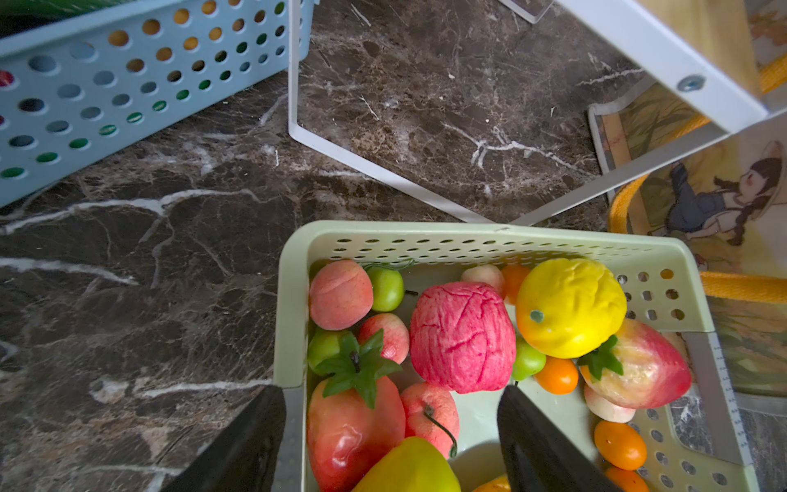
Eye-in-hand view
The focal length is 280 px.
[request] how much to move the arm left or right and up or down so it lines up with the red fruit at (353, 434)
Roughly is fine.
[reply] 1 in to the left, 2 in down
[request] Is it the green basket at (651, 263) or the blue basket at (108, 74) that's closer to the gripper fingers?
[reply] The blue basket
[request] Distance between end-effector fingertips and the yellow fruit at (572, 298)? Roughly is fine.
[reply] About 5 in
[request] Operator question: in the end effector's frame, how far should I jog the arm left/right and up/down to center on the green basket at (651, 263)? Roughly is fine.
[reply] 9 in to the right, 1 in down
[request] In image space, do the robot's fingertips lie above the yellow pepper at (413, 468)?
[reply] Yes
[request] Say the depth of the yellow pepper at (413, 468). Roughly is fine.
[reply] About 4 in
